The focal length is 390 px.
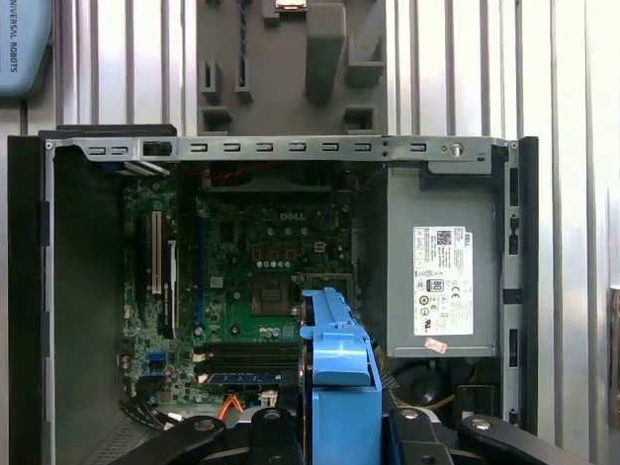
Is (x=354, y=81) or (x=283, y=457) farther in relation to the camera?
(x=354, y=81)

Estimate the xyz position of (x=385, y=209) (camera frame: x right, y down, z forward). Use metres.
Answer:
(0.055, -0.017, 0.288)

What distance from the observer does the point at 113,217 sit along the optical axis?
1.302 ft

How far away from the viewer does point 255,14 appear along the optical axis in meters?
0.43

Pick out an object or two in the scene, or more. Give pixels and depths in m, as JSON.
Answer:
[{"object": "grey power supply box", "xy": [439, 264], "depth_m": 0.279}, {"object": "motherboard", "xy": [261, 264], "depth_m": 0.408}]

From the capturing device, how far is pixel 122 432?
0.39 meters

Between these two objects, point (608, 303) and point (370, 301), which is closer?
point (370, 301)

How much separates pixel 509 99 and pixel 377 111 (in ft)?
0.50

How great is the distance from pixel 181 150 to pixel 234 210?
15.8 cm

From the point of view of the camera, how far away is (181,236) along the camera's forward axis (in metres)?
0.35

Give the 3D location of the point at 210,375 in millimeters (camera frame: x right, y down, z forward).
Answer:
(-102, 147, 398)

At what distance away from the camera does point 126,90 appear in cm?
43.7

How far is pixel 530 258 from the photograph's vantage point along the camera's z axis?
0.870 feet

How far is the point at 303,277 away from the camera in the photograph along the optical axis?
411mm

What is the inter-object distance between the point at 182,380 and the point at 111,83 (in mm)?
337

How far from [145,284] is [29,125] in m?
0.23

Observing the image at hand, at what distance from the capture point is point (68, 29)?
0.44 meters
